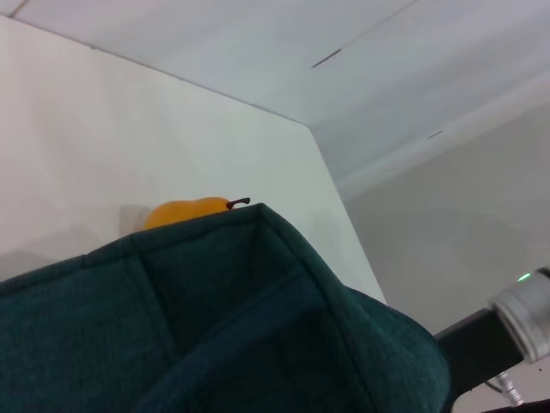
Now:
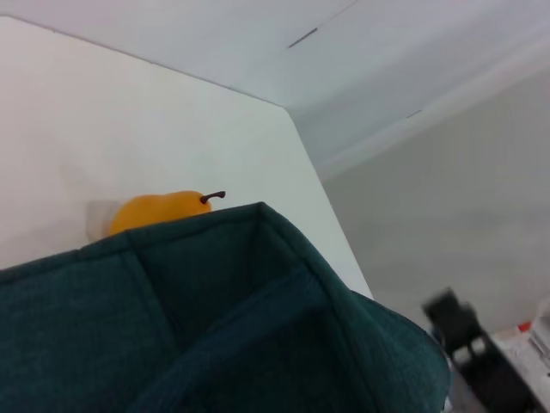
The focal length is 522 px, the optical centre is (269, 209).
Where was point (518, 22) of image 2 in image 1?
[538, 45]
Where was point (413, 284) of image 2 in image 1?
[432, 304]
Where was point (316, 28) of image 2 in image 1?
[340, 49]
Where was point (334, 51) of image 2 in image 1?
[355, 70]
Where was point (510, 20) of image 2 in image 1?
[529, 43]
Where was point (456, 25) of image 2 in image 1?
[476, 47]
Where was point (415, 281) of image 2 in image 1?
[434, 302]
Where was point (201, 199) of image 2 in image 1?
[227, 204]
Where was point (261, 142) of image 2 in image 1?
[283, 157]
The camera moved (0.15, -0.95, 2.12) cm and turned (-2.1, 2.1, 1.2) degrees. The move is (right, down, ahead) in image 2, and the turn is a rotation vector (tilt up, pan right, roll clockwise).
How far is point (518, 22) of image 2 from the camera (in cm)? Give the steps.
Match in image 1: (538, 45)
Lens distortion: small
Corrected for the turn = (538, 45) rotated by (2.1, -2.1, -1.2) degrees = (514, 21)
Shift in x = 514 - 518 = -4 px, too small to triangulate
Depth by eye ≈ 93.9 cm
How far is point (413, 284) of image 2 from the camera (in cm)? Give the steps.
Match in image 1: (432, 304)
Lens distortion: small
Corrected for the turn = (432, 304) rotated by (2.1, -2.1, -1.2) degrees = (412, 280)
Shift in y = 280 - 284 = -4 px, too small to triangulate
Depth by eye ≈ 162.5 cm
